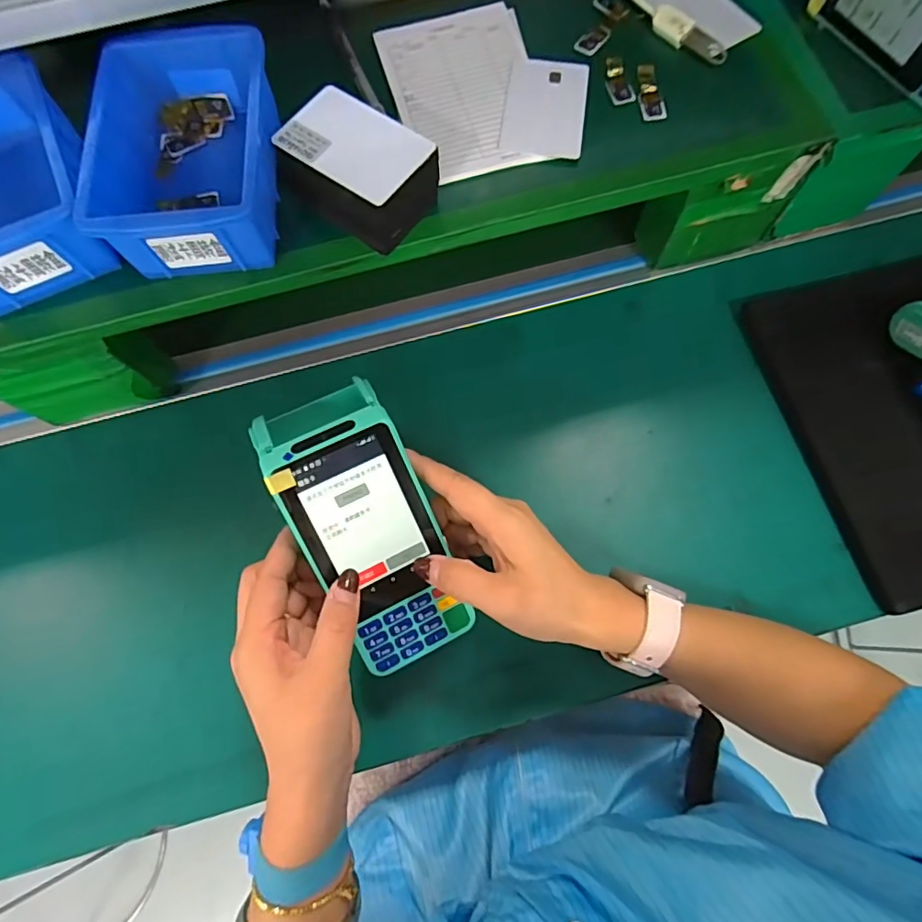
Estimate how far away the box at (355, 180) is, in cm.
32.0
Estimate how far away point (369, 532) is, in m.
0.285
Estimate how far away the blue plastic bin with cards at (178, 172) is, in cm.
32.6
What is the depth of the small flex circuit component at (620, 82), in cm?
36.7
